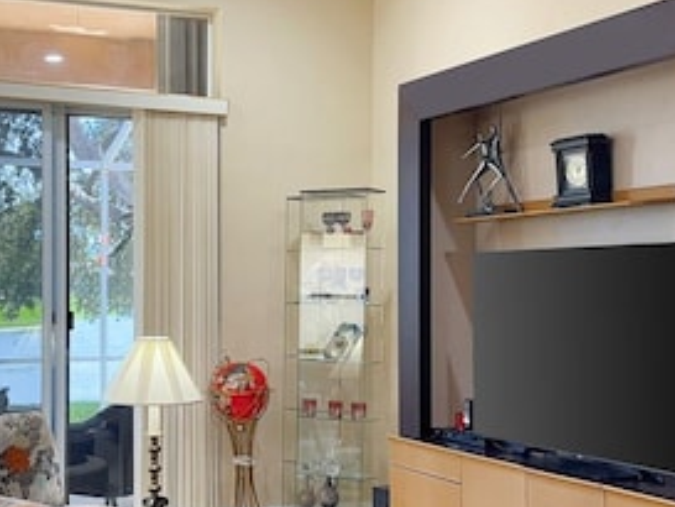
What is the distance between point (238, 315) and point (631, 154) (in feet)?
8.42

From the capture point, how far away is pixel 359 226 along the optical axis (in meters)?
6.40

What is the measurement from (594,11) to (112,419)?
10.9ft

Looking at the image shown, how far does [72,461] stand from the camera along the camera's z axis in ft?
20.3

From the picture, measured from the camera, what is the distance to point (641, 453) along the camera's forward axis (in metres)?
4.26

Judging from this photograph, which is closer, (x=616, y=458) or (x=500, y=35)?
(x=616, y=458)

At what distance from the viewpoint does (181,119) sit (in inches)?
249

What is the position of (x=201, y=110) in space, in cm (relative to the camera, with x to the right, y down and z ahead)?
(-77, -81, 635)

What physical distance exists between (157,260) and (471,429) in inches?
79.8

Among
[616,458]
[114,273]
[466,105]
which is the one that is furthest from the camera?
[114,273]

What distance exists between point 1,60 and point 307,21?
1.83 meters

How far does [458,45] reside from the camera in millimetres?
6039

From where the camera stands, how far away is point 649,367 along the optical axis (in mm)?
4260

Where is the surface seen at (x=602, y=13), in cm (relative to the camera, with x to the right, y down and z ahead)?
(115, -105, 506)

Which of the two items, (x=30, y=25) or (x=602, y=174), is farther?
(x=30, y=25)

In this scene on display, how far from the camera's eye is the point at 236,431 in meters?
6.33

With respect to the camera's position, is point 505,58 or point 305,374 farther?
point 305,374

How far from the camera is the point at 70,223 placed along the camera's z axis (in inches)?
240

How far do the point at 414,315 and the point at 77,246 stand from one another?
1.91 metres

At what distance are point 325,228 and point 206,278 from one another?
74 cm

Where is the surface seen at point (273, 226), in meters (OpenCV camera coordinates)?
(-0.38, -0.16, 6.62)

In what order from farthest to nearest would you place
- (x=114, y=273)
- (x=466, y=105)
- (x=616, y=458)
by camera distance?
1. (x=114, y=273)
2. (x=466, y=105)
3. (x=616, y=458)

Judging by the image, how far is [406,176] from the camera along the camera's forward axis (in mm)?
5645
